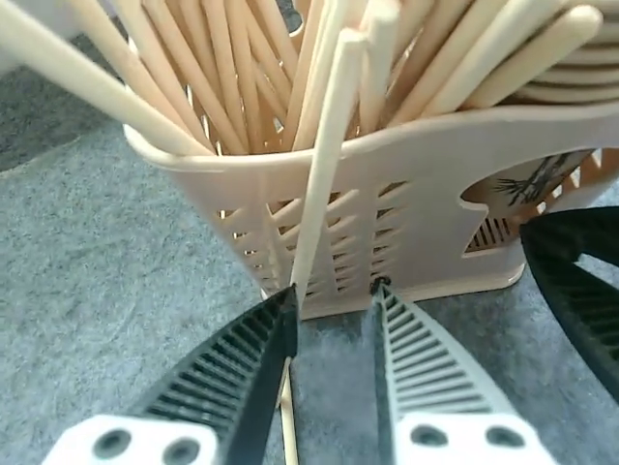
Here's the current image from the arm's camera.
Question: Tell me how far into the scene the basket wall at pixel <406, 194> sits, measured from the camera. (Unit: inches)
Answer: About 4.8 in

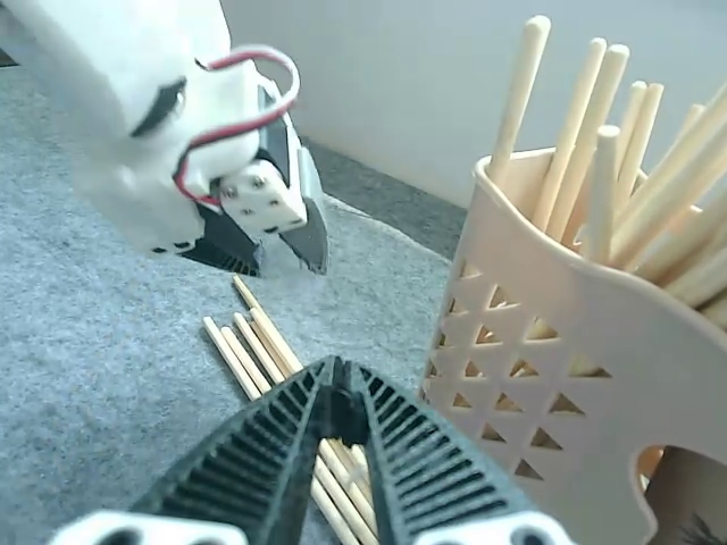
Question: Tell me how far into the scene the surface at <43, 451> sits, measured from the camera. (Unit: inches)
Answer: About 8.7 in

